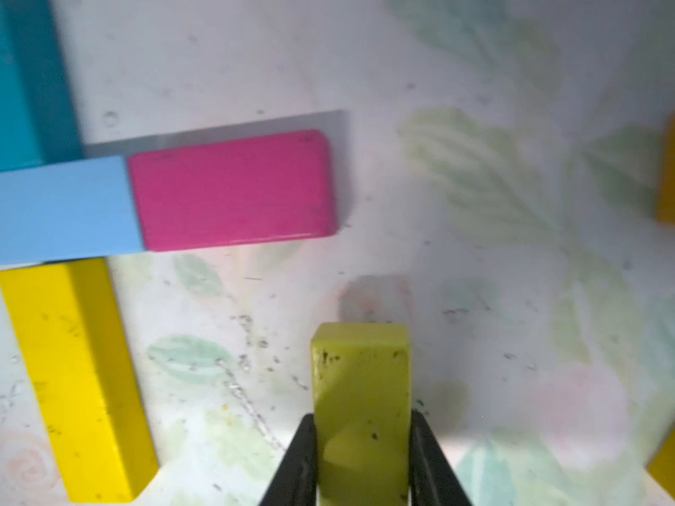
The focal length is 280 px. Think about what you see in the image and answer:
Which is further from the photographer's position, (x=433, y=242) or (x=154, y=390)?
(x=154, y=390)

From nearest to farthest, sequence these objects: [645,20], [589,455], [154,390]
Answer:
[645,20] < [589,455] < [154,390]

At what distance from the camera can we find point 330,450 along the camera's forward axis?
0.270ft

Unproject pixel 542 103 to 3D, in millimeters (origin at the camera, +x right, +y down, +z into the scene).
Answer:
(61, -41, 81)

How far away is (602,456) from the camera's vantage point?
9.5 cm

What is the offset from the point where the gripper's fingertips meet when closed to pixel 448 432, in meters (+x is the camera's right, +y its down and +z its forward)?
(0.032, 0.010, 0.009)

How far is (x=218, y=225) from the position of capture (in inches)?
3.47

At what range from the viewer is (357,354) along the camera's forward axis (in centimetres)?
7.9

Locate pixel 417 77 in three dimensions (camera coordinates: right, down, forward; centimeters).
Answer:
(2.4, -4.9, 8.6)

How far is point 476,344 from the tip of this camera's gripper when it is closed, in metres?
0.045

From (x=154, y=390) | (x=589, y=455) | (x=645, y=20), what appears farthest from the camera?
(x=154, y=390)

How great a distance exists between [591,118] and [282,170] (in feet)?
0.299

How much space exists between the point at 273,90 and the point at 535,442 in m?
0.145

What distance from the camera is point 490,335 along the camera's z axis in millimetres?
94

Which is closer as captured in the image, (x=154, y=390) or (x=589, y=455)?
(x=589, y=455)

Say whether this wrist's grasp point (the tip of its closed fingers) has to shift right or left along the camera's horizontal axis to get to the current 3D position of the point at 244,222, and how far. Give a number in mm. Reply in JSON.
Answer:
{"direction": "left", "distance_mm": 37}

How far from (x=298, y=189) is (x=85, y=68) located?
0.086m

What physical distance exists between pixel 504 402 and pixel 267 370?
88mm

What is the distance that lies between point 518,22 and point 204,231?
108 mm

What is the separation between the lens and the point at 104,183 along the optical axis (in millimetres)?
91

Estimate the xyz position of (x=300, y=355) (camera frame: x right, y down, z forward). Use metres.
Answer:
(-0.013, 0.036, 0.107)

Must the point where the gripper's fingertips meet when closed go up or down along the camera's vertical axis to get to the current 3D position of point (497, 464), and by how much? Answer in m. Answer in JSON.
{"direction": "down", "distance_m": 0.021}

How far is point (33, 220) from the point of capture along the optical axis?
0.097 metres

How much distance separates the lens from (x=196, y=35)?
9.4 centimetres

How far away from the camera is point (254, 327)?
0.108 metres

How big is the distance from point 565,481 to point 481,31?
5.72 inches
